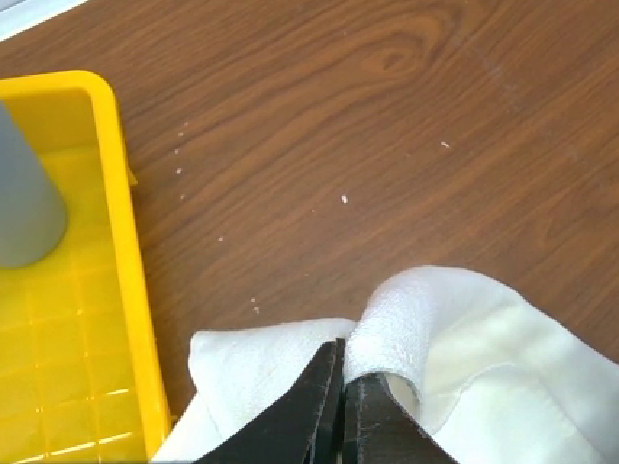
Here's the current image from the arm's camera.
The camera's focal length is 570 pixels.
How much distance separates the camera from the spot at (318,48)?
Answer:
42.4 centimeters, roughly.
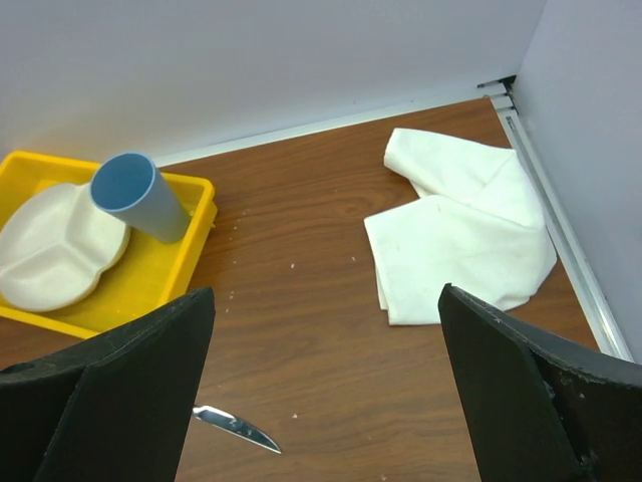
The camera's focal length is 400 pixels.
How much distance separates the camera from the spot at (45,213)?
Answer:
61.3 centimeters, roughly.
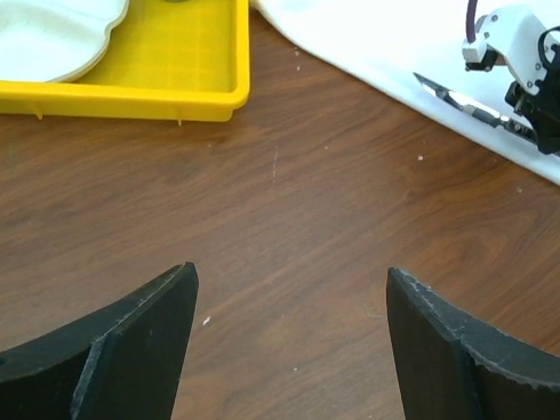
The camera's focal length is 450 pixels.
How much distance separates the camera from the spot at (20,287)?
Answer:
38.6 centimeters, roughly.
